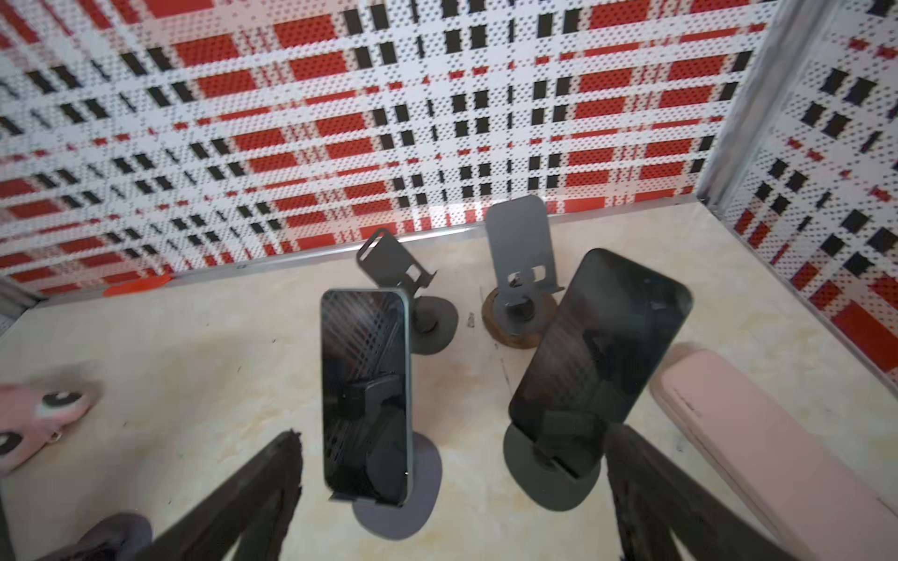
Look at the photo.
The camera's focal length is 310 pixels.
Prompt: To end up at the pink case @ (749, 419), should the grey stand @ (388, 263) be nudged left or right?
A. left
B. right
Response: B

Prompt: The grey stand @ (388, 263) stays put; to reach it, must the glossy black slab phone @ (625, 308) move farther from the camera or closer to it?
A. farther
B. closer
Response: A

Prompt: How far should the glossy black slab phone @ (625, 308) move left/right, up/down and forward/back, in the camera's frame, to reach where the pink case @ (749, 419) is?
A. 5.2 in left / 3.6 in up / 2.0 in forward
B. 5.2 in right / 3.6 in down / 2.0 in forward
C. 5.2 in right / 3.6 in up / 2.0 in forward
D. 5.2 in left / 3.6 in down / 2.0 in forward
Response: B

Prompt: Down or up: in the picture, where is the pink case @ (749, 419) compared with the grey stand @ (388, 263)?
A. up
B. down
Response: B

